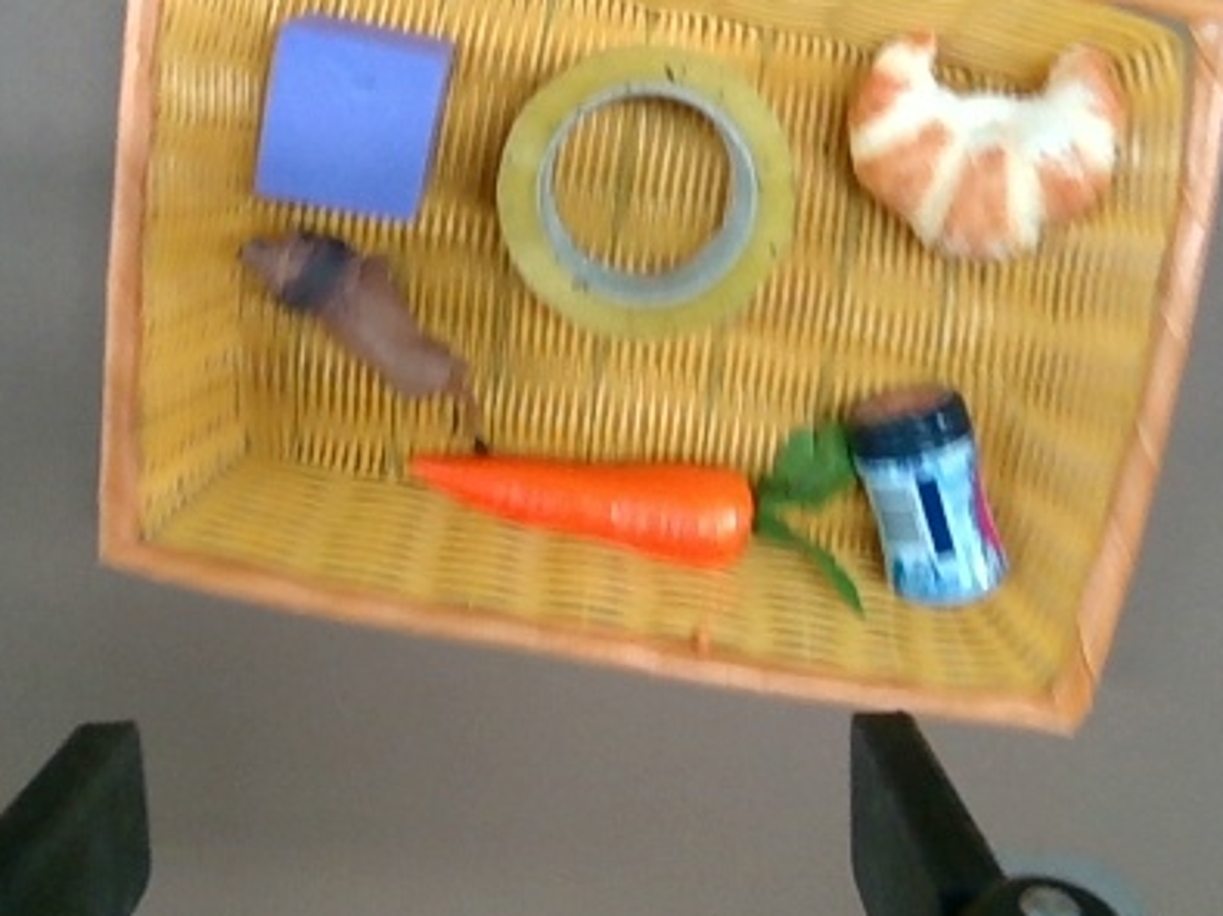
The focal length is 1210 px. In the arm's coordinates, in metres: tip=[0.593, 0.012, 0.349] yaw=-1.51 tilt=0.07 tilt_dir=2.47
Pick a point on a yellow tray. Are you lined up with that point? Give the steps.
Yellow tray: at (252, 485)
Going straight down, the gripper lands at: (581, 322)
Offset right in the image ≈ -0.137 m
Offset up in the image ≈ -0.072 m
Image right, in the arm's axes = (cos(yaw), sin(yaw)) = (cos(-1.51), sin(-1.51)) = (0.061, -0.998)
Image up, in the arm's axes = (-sin(yaw), cos(yaw)) = (0.998, 0.061)
Move = offset right * image right + offset up * image up = -0.137 * (0.061, -0.998) + (-0.072) * (0.998, 0.061) = (-0.080, 0.132) m
Target = tip + move = (0.593, 0.012) + (-0.080, 0.132) = (0.513, 0.144) m
Distance to move = sqrt((-0.080)^2 + 0.132^2) = 0.154 m
Lined up (within 0.02 m)? 0.154 >= 0.02, so no
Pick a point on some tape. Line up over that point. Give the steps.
Tape: at (681, 299)
Going straight down, the gripper lands at: (581, 322)
Offset right in the image ≈ 0.039 m
Offset up in the image ≈ 0.009 m
Image right, in the arm's axes = (cos(yaw), sin(yaw)) = (cos(-1.51), sin(-1.51)) = (0.061, -0.998)
Image up, in the arm's axes = (-sin(yaw), cos(yaw)) = (0.998, 0.061)
Move = offset right * image right + offset up * image up = 0.039 * (0.061, -0.998) + 0.009 * (0.998, 0.061) = (0.011, -0.038) m
Target = tip + move = (0.593, 0.012) + (0.011, -0.038) = (0.604, -0.026) m
Distance to move = sqrt(0.011^2 + (-0.038)^2) = 0.040 m
Lined up to begin with (within 0.02 m)? 0.040 >= 0.02, so no
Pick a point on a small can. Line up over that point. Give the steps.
Small can: at (917, 454)
Going straight down, the gripper lands at: (581, 322)
Offset right in the image ≈ 0.130 m
Offset up in the image ≈ -0.054 m
Image right, in the arm's axes = (cos(yaw), sin(yaw)) = (cos(-1.51), sin(-1.51)) = (0.061, -0.998)
Image up, in the arm's axes = (-sin(yaw), cos(yaw)) = (0.998, 0.061)
Move = offset right * image right + offset up * image up = 0.130 * (0.061, -0.998) + (-0.054) * (0.998, 0.061) = (-0.046, -0.133) m
Target = tip + move = (0.593, 0.012) + (-0.046, -0.133) = (0.547, -0.121) m
Distance to move = sqrt((-0.046)^2 + (-0.133)^2) = 0.141 m
Lined up to begin with (within 0.02 m)? 0.141 >= 0.02, so no
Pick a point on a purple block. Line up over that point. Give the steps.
Purple block: at (358, 91)
Going straight down, the gripper lands at: (581, 322)
Offset right in the image ≈ -0.077 m
Offset up in the image ≈ 0.088 m
Image right, in the arm's axes = (cos(yaw), sin(yaw)) = (cos(-1.51), sin(-1.51)) = (0.061, -0.998)
Image up, in the arm's axes = (-sin(yaw), cos(yaw)) = (0.998, 0.061)
Move = offset right * image right + offset up * image up = -0.077 * (0.061, -0.998) + 0.088 * (0.998, 0.061) = (0.083, 0.082) m
Target = tip + move = (0.593, 0.012) + (0.083, 0.082) = (0.676, 0.094) m
Distance to move = sqrt(0.083^2 + 0.082^2) = 0.117 m
Lined up to begin with (within 0.02 m)? 0.117 >= 0.02, so no
